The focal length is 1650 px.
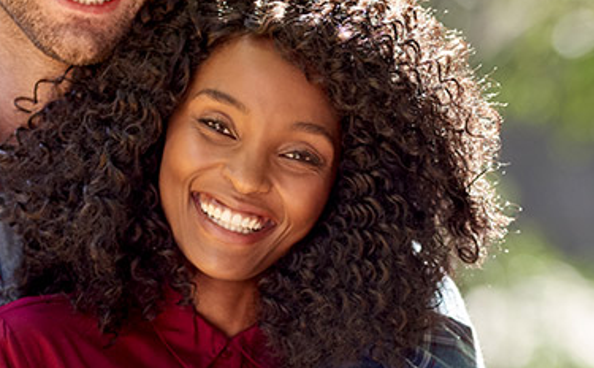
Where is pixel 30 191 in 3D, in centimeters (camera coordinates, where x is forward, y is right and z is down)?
(260, -42, 1)

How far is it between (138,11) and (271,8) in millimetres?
272

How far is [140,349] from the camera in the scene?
99.6 inches

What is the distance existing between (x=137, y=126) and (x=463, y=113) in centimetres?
51

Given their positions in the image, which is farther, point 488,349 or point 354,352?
point 488,349

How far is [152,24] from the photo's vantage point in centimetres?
260

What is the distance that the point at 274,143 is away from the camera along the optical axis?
2477 mm

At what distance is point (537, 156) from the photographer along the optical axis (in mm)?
12792

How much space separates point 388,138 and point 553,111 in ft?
22.5

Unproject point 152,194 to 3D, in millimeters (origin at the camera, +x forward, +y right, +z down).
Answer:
(2605, -227, 16)

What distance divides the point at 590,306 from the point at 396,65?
6.75 m

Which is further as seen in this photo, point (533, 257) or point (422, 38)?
point (533, 257)

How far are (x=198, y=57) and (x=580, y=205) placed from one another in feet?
35.7

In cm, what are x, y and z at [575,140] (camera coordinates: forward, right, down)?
(1007, 170, -27)

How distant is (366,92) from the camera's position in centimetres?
247

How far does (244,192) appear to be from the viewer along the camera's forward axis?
7.98 feet

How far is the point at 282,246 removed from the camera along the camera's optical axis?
101 inches

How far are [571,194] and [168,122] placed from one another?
35.0 feet

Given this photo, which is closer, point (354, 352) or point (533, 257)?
point (354, 352)

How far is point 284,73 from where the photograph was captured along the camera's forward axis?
2468mm

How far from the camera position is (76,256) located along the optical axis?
2549 mm
